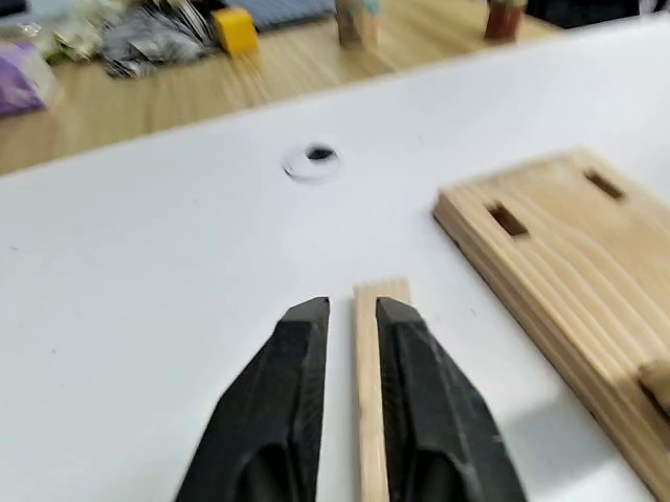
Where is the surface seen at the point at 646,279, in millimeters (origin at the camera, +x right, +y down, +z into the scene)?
(181, 3, 189)

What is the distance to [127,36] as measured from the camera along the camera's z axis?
50.0 centimetres

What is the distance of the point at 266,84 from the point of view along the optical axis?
436mm

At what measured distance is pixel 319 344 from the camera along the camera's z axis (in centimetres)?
7.5

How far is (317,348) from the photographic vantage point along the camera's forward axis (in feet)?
0.24

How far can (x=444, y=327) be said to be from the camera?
0.667 feet

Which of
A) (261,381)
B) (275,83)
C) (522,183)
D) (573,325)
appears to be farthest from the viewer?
(275,83)

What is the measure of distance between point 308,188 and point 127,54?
458mm

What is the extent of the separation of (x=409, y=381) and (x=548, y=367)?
16.7 centimetres

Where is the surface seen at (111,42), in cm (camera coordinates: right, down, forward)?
(-37.1, -37.1, 50.1)

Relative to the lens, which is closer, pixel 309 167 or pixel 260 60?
pixel 309 167

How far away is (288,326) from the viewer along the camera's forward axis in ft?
0.24

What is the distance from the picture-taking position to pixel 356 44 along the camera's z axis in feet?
1.63

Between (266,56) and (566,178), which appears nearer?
(566,178)

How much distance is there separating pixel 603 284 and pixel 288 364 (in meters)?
0.21

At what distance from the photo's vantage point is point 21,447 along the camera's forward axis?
0.18 meters

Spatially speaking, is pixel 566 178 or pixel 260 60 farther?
pixel 260 60

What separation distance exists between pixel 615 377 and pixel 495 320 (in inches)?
2.51

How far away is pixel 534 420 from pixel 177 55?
2.120 feet

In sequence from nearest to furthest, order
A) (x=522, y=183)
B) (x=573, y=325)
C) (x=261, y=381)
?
(x=261, y=381)
(x=573, y=325)
(x=522, y=183)

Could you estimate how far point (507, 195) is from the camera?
0.785 ft

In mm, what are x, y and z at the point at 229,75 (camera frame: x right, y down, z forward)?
(-165, -286, 457)

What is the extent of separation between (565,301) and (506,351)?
0.144ft
